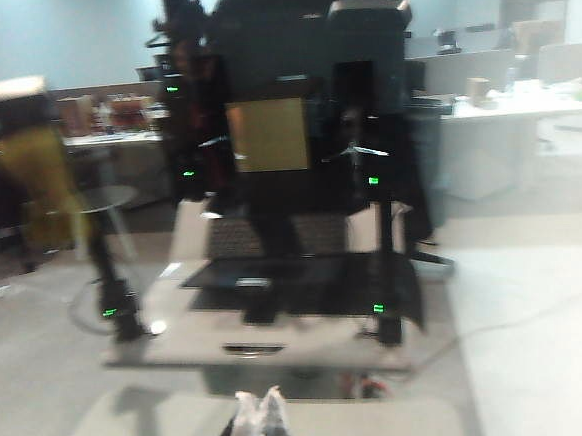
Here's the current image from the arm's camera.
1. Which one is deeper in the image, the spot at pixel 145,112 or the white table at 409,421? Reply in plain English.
The spot at pixel 145,112 lies farther out.
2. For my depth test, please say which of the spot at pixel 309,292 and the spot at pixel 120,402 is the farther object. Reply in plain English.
The spot at pixel 309,292 is farther.
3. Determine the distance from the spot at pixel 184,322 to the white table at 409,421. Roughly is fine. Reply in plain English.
Around 23 inches.
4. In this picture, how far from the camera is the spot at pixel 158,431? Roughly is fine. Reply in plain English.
I'd estimate 34 inches.
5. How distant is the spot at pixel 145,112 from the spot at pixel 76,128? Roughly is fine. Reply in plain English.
22 inches
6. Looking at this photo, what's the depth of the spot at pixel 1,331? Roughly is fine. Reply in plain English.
Depth: 102 inches.
